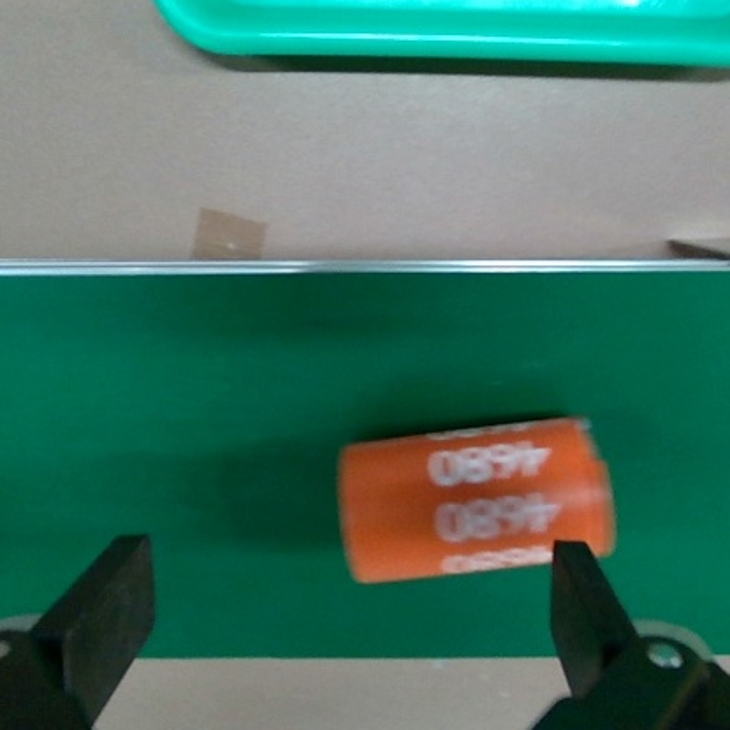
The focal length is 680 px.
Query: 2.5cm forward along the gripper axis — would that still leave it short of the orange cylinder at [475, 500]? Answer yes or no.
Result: Yes.
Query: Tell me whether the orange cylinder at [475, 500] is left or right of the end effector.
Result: Right.
